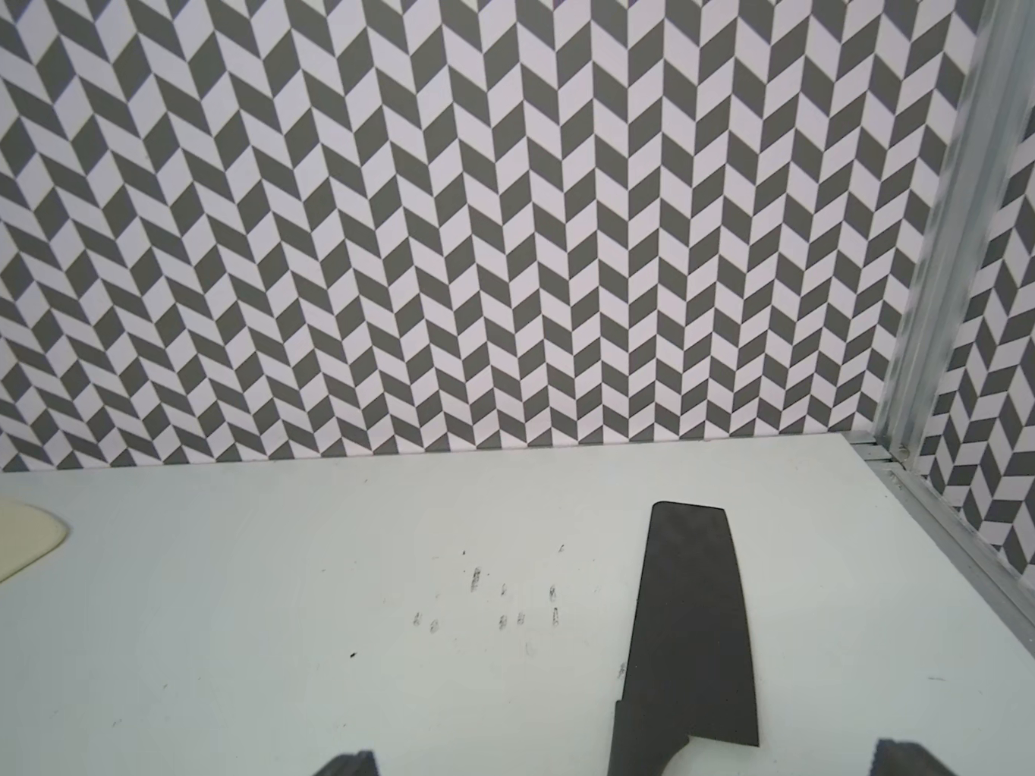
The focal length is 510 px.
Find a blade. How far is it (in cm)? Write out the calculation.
Location: (689, 665)
Opposite edges: (636, 612), (747, 629)
Span in the image = sqrt((747 - 636)^2 + (629 - 612)^2) = 112 px
True span ≈ 6.1 cm
Distance = focal length * true span / span in the image = 510 * 6.1 / 112 = 27.8 cm
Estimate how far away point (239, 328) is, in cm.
43.6
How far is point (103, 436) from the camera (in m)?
0.472
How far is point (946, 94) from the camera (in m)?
0.374
